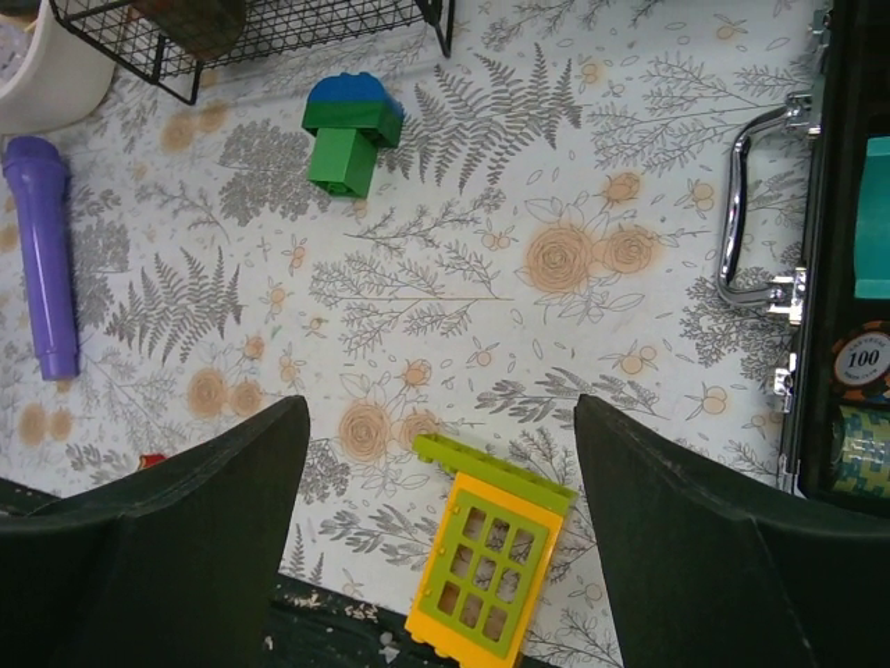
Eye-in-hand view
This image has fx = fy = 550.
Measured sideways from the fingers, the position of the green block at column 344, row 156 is 69 millimeters left.
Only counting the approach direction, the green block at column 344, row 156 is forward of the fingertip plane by 251 millimeters.
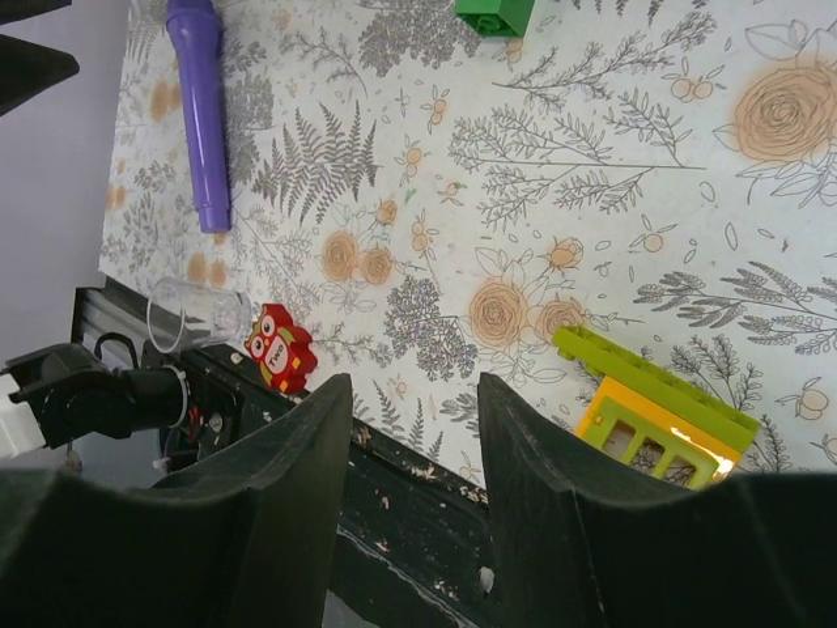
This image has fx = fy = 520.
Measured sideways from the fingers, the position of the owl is 115 millimeters left.
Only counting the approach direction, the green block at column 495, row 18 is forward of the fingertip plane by 239 millimeters.
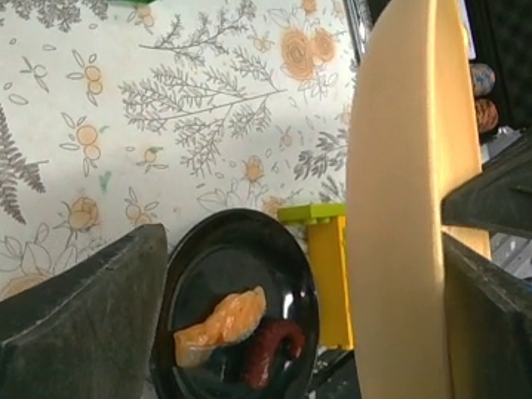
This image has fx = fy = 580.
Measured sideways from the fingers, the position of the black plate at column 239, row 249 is 39 millimeters left.
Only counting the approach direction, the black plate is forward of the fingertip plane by 126 millimeters.
